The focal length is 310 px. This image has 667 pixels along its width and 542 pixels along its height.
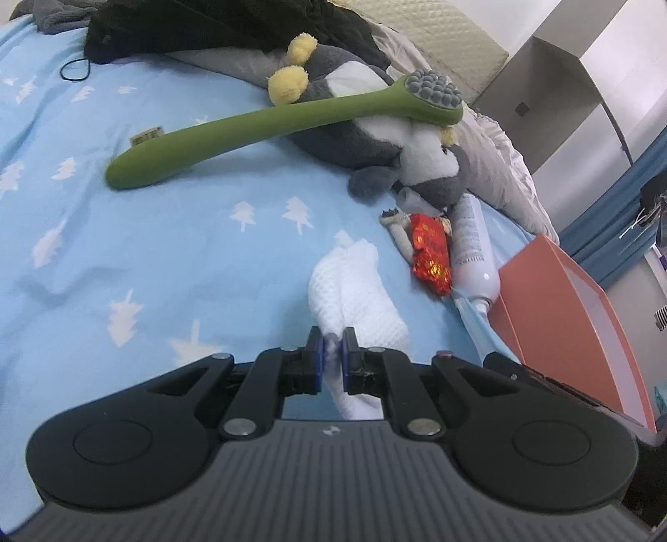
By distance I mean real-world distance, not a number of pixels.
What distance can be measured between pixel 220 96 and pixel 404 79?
9.68 inches

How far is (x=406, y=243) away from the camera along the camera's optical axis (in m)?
0.336

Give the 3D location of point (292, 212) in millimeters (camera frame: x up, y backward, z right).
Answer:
(46, -286, -38)

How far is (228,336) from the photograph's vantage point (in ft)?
0.602

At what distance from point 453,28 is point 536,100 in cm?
82.2

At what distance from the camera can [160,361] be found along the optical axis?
15.1 cm

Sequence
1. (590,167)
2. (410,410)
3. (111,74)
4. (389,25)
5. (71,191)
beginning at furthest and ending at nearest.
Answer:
(590,167), (389,25), (111,74), (71,191), (410,410)

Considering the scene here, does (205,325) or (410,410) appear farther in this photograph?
(205,325)

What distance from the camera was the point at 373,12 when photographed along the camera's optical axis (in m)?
1.290

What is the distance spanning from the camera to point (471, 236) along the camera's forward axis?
0.379 metres

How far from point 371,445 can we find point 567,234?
2691 mm

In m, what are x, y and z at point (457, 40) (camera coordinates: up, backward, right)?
(1.304, -1.389, 0.723)

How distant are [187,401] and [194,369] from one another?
0.020 meters

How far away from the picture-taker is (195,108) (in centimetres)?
30.8

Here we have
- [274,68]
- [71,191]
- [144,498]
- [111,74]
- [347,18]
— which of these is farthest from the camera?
[347,18]

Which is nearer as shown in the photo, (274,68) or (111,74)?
(111,74)

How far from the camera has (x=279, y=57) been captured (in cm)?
39.6

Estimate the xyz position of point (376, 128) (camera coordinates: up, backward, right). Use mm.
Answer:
(160, -348, 50)

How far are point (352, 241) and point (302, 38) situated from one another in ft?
0.947

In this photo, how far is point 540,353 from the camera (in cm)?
27.6

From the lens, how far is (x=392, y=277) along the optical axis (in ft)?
1.003

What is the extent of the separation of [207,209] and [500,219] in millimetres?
607

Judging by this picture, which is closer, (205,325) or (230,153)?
(205,325)
